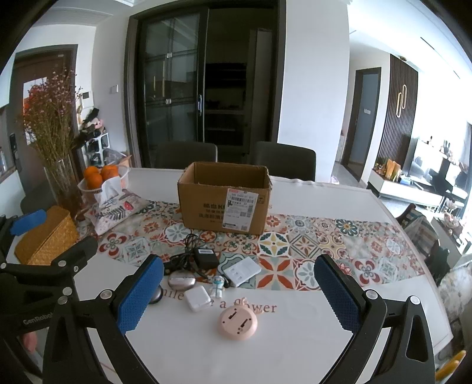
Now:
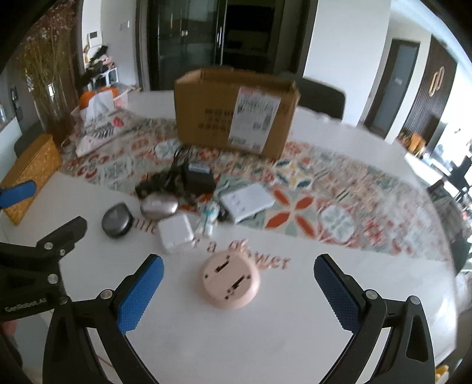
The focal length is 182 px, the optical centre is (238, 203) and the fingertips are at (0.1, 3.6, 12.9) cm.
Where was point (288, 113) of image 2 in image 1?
[265, 201]
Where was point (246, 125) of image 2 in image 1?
[235, 214]
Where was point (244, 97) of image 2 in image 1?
[231, 194]
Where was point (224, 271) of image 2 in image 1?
[234, 318]
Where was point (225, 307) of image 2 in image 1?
[238, 339]
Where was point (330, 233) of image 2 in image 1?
[304, 283]
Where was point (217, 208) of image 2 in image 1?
[223, 279]
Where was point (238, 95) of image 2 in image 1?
[227, 194]
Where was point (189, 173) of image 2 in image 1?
[200, 255]
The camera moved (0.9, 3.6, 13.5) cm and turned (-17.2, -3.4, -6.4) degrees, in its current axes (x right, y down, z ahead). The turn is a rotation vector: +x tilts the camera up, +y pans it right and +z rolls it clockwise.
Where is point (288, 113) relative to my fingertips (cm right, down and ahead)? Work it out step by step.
Same point in image 1: (265, 201)
Lens distortion: too large to triangulate
Depth ~ 28.9 cm
Right of the camera ~ 9.0 cm
Down from the camera ~ -16.1 cm
Offset = (right, down, depth) - fingertips = (9.0, -16.1, 28.9) - (0.1, 3.6, 12.9) = (8.9, -19.7, 16.0) cm
Between the fingers? no
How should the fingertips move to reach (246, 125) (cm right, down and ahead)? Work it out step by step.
Same point in image 1: (235, 214)
Lens distortion: too large to triangulate
Depth ~ 32.3 cm
Right of the camera ~ 1.5 cm
Down from the camera ~ -14.7 cm
Offset = (right, down, depth) - fingertips = (1.5, -14.7, 32.3) - (0.1, 3.6, 12.9) = (1.4, -18.3, 19.4) cm
Between the fingers? no
